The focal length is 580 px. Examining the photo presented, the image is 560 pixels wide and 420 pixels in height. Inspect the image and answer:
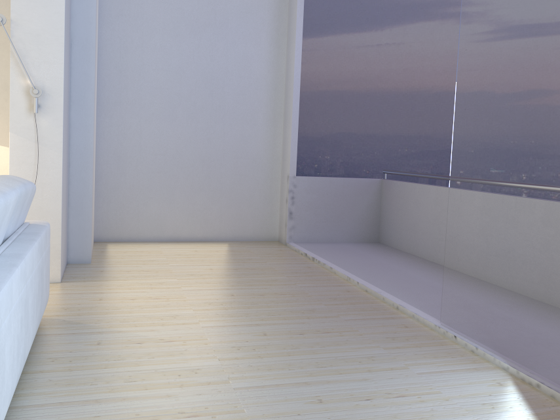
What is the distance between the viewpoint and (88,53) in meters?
4.89

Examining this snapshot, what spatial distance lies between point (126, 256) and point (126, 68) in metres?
2.03

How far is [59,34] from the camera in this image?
415 centimetres

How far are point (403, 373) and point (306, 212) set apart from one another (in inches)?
149

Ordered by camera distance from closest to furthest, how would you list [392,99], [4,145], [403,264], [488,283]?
[488,283]
[4,145]
[403,264]
[392,99]

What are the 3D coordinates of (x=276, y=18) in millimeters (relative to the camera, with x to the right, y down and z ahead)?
(-36, -2151, 6489)

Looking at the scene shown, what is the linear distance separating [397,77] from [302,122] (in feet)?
6.14

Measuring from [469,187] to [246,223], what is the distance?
371cm

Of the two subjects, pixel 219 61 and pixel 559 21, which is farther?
pixel 219 61

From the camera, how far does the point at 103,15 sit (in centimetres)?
598

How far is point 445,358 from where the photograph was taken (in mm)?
3043

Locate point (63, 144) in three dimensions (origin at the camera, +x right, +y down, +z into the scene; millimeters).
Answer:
(-1595, -485, 4327)

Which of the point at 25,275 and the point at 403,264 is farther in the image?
the point at 403,264

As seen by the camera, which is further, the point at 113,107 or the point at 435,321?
the point at 113,107

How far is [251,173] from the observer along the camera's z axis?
6.60 metres

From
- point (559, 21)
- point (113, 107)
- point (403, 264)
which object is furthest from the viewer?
point (113, 107)

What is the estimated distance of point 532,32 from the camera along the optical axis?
9.08ft

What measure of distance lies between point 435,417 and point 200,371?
1074mm

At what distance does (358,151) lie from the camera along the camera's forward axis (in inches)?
379

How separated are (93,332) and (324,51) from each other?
25.1ft

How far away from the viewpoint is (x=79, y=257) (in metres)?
5.05

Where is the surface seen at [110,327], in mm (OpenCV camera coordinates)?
(-963, 665, 3344)

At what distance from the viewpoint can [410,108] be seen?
29.8 ft
